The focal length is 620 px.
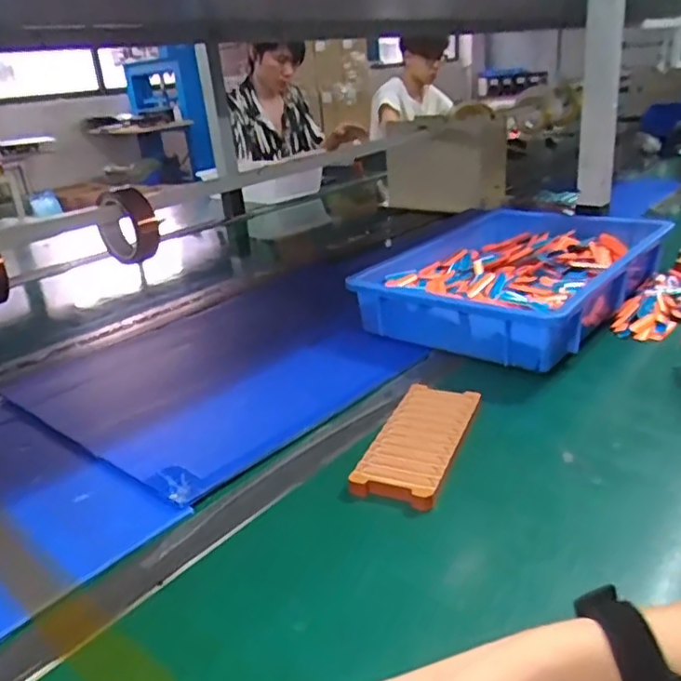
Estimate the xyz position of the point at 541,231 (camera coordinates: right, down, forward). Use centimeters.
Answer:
(33.9, -18.4, 105.1)

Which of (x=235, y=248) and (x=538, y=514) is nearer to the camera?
(x=538, y=514)

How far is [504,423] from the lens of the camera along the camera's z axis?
62.0 cm

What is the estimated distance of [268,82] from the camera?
240.4cm

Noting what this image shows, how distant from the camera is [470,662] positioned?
266mm

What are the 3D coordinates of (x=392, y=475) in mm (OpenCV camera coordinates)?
(44, 114, 528)

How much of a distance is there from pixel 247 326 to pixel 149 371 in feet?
0.526

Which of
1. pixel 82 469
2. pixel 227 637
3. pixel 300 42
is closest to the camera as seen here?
pixel 227 637

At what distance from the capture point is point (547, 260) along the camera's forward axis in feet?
3.075

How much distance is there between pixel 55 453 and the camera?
24.51 inches

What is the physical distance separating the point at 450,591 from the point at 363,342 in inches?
16.33

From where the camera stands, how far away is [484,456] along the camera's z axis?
0.571 m

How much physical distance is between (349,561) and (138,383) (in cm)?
39.4

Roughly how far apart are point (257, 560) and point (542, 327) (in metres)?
0.386

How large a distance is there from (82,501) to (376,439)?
0.265m

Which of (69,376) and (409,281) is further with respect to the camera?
(409,281)

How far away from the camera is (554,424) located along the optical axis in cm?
61.2

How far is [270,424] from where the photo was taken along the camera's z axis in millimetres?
651

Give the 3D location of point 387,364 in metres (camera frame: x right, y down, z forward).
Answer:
(0.057, 0.029, 0.759)

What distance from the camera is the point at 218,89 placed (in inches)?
57.00

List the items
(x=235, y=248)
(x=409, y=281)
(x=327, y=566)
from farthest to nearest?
(x=235, y=248), (x=409, y=281), (x=327, y=566)

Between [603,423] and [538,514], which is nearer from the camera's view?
[538,514]

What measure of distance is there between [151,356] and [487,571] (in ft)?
1.747
